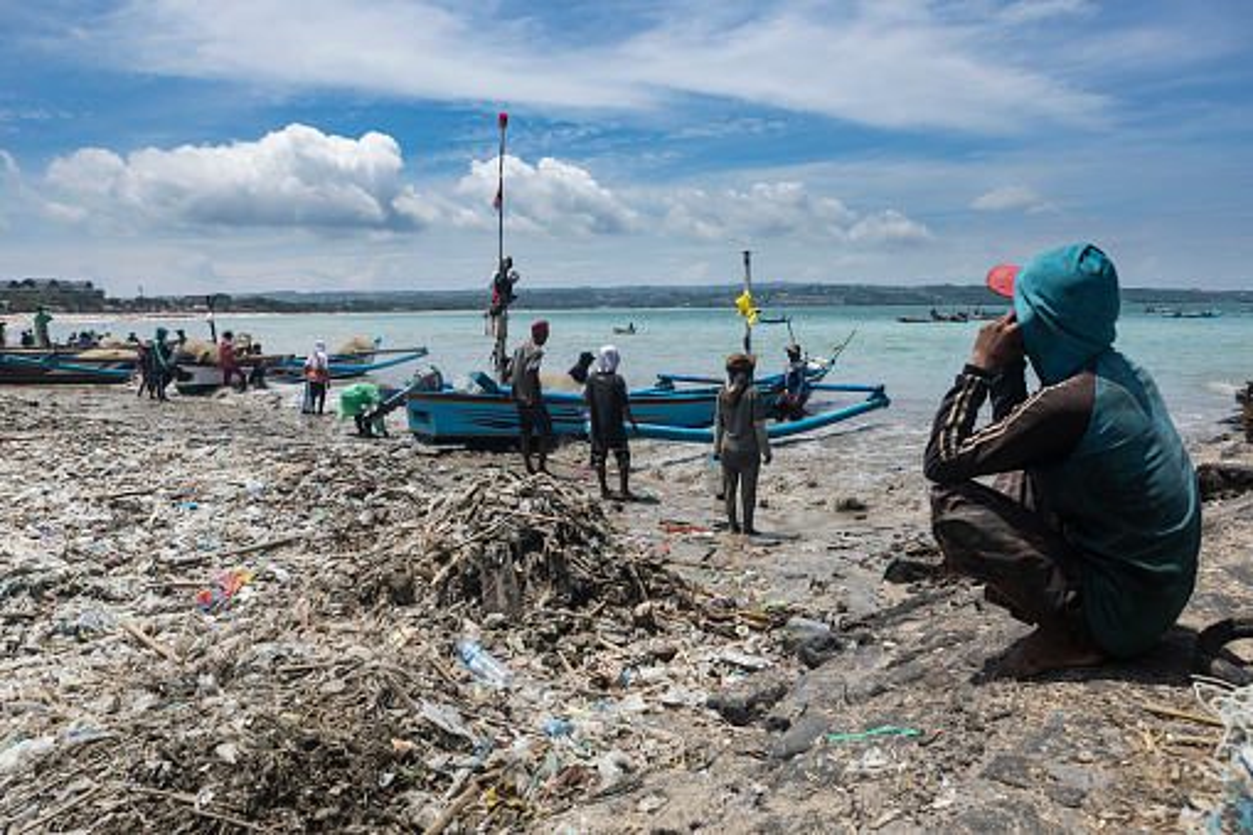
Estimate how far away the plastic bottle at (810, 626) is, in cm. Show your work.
Endpoints: (785, 625), (831, 634)
Actual size ~ 34.5 cm
Size in the image = sqrt((831 - 785)**2 + (634 - 625)**2) = 47 px
Focal length ~ 760 px
Distance = focal length * actual size / size in the image = 760 * 34.5 / 47 = 557.9 cm
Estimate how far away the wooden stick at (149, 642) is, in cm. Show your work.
Endpoints: (123, 623), (181, 663)
Actual size ~ 47.7 cm
Size in the image = sqrt((181 - 123)**2 + (663 - 623)**2) = 70 px
Distance = focal length * actual size / size in the image = 760 * 47.7 / 70 = 517.9 cm
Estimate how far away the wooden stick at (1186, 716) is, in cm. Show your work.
Endpoints: (1141, 707), (1222, 722)
Actual size ~ 29.2 cm
Size in the image = sqrt((1222 - 1141)**2 + (722 - 707)**2) = 82 px
Distance = focal length * actual size / size in the image = 760 * 29.2 / 82 = 270.6 cm
